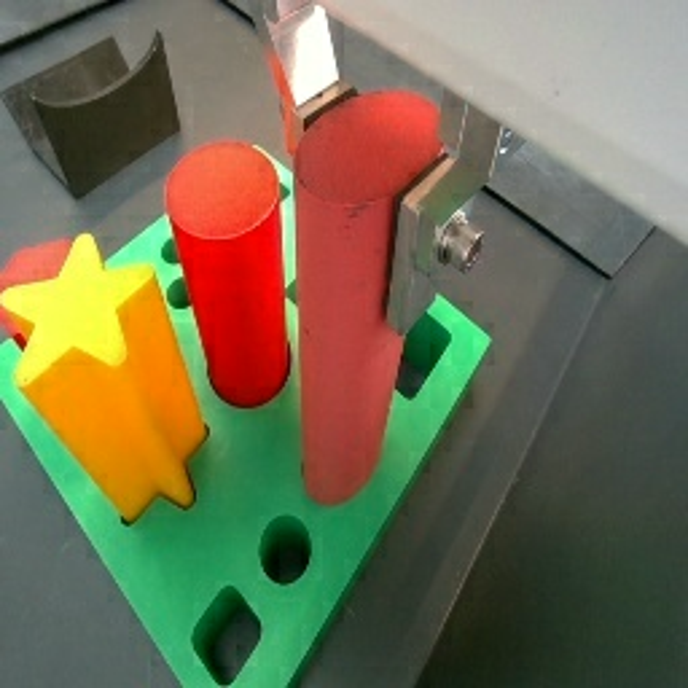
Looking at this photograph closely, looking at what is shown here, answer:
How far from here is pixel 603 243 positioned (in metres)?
0.380

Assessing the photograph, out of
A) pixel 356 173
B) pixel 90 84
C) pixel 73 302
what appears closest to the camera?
pixel 356 173

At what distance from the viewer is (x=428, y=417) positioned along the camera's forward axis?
0.834 ft

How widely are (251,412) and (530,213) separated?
1.021 feet

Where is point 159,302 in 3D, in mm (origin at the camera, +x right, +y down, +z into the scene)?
(-71, -13, 169)

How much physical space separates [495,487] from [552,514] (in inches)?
2.39

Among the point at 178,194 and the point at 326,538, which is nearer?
the point at 178,194

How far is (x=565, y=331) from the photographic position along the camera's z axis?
352mm

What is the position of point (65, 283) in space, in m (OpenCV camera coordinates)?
(-0.101, -0.018, 0.156)

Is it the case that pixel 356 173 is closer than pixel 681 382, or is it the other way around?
pixel 356 173

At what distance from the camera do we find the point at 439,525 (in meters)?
0.275

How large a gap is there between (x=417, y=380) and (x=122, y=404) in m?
0.213

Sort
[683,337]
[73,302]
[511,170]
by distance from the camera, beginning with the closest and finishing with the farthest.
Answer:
1. [73,302]
2. [683,337]
3. [511,170]

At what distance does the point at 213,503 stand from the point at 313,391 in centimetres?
9.6

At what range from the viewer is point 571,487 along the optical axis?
0.230 metres

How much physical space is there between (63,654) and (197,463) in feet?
0.360

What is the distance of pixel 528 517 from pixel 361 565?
0.335ft

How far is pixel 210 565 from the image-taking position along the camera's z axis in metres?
0.211

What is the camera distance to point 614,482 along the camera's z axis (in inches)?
7.98

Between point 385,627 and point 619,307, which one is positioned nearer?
point 385,627

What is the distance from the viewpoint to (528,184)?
1.330 feet

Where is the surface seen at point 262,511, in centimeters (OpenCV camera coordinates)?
(-4.0, 6.6, 22.4)

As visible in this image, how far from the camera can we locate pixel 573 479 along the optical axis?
0.233m
